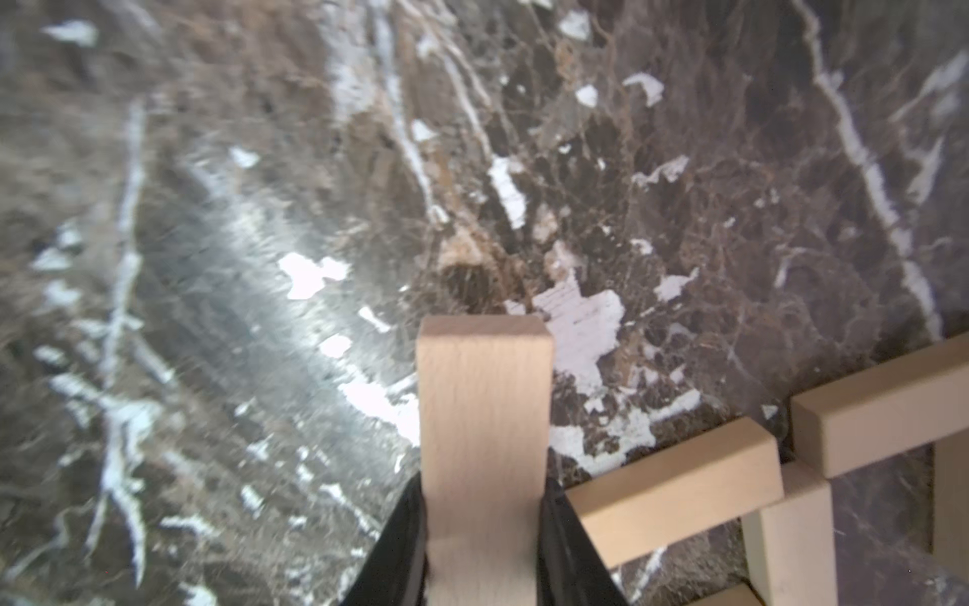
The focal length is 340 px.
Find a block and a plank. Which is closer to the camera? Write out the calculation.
Block: pixel (711, 478), depth ≈ 12.9 cm
Plank: pixel (482, 356), depth ≈ 6.8 cm
Compare the depths: 6.8 < 12.9
Closer to the camera: plank
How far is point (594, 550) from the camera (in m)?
0.069
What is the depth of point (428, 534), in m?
0.080
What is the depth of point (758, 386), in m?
0.137
